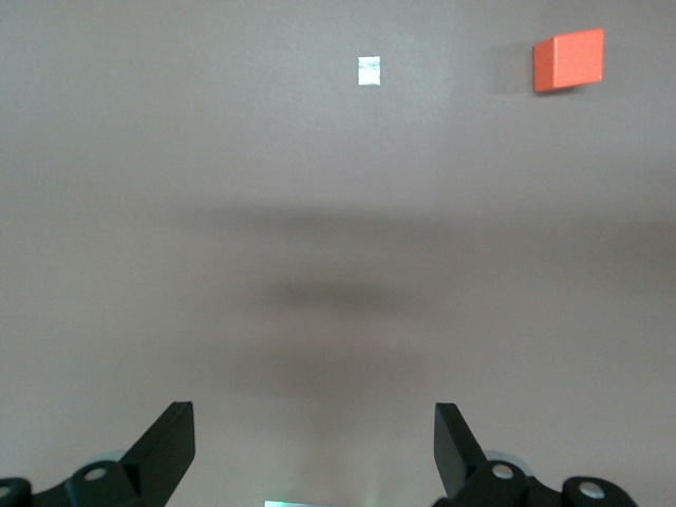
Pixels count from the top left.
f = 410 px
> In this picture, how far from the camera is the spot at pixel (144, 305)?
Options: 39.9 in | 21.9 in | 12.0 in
21.9 in
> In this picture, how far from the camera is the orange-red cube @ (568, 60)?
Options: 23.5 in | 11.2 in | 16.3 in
16.3 in
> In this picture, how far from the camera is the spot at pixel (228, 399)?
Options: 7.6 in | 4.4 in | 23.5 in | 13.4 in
23.5 in
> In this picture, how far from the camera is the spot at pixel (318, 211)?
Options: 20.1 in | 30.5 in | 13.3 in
20.1 in
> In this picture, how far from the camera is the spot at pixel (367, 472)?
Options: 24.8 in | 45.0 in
24.8 in
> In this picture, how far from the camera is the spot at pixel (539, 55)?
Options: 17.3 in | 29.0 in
17.3 in
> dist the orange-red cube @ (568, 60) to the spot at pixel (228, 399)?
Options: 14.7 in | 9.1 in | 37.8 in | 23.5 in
23.5 in
